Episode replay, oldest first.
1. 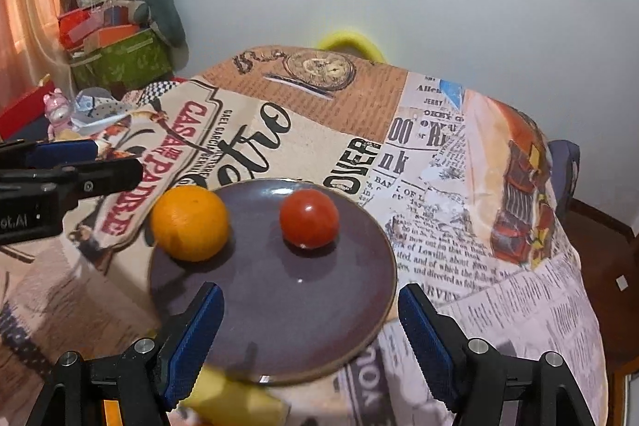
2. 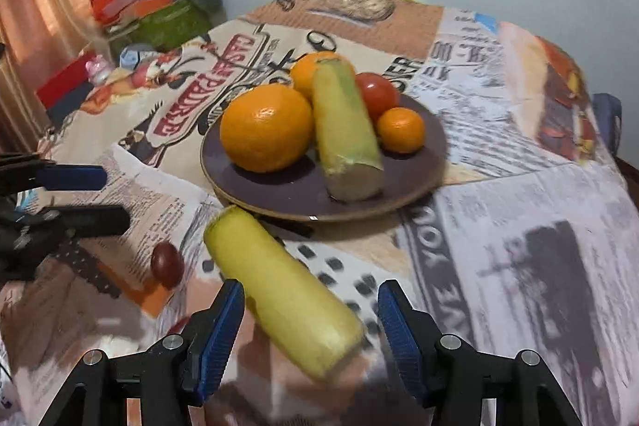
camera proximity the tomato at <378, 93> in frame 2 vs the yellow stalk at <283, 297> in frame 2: The yellow stalk
